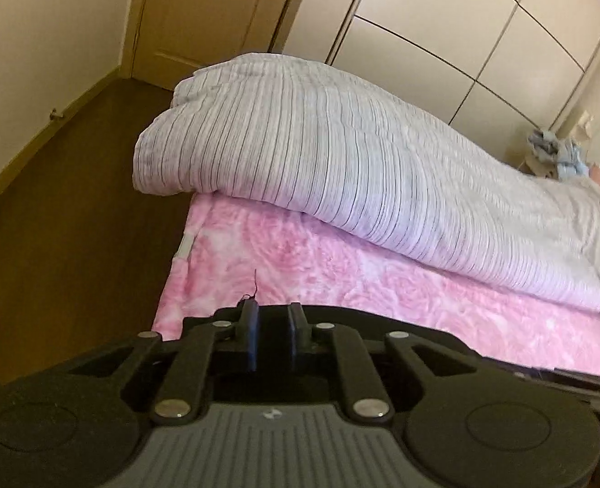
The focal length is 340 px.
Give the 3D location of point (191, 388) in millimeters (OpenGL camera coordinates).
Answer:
(-24, -32, -67)

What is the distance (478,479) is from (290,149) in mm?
544

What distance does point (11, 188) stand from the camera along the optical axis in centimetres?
95.6

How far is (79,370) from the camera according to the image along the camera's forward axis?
0.070 metres

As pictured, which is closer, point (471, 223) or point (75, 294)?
point (471, 223)

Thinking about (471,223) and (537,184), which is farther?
(537,184)

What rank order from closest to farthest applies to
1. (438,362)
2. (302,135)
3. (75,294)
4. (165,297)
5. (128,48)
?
(438,362) → (165,297) → (302,135) → (75,294) → (128,48)

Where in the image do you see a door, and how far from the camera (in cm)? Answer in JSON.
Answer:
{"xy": [210, 7], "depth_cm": 139.6}

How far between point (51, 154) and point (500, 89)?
253.7 centimetres

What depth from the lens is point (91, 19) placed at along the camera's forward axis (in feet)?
3.541

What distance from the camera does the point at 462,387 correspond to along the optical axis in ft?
0.215

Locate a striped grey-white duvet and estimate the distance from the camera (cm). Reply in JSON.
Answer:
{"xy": [369, 167], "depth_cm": 58.9}

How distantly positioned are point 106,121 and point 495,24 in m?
2.251

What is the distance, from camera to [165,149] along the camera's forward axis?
1.670 ft

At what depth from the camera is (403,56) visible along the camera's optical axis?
164.6 cm

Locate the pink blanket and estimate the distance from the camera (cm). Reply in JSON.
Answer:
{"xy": [369, 276], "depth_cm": 59.0}

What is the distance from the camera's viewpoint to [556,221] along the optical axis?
2.802ft

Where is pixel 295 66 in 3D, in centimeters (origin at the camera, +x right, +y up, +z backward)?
(-0.6, 46.3, -79.9)

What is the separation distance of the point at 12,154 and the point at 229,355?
1.438 metres

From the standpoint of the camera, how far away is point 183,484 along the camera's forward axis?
41 millimetres
